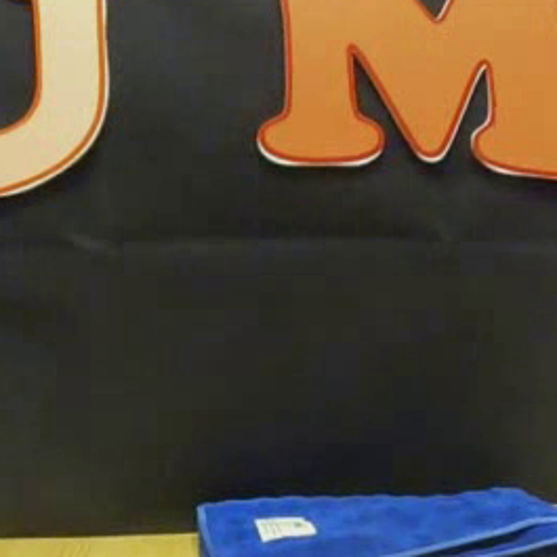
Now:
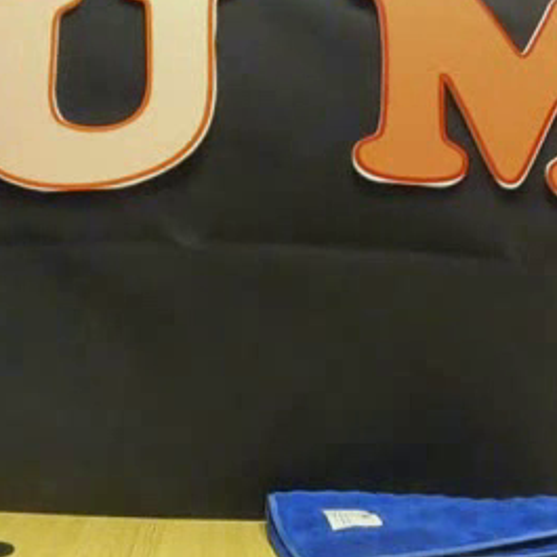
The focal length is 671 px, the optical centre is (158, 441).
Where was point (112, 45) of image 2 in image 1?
[1, 45]
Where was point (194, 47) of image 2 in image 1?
[85, 40]
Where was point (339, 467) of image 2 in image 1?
[269, 473]
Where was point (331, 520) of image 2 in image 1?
[262, 530]
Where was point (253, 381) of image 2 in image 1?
[170, 388]
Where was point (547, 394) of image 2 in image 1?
[490, 381]
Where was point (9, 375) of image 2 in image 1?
out of view
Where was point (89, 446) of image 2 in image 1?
[7, 466]
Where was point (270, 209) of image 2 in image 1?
[173, 204]
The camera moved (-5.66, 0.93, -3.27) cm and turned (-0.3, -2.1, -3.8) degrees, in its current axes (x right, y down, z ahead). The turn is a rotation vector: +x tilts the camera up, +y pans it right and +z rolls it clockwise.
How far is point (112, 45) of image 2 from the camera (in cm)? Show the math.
In image 1: (1, 45)
Lens distortion: too large to triangulate
Depth ≈ 56.7 cm
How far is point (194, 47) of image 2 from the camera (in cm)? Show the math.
In image 1: (85, 40)
Lens distortion: too large to triangulate
Depth ≈ 56.0 cm
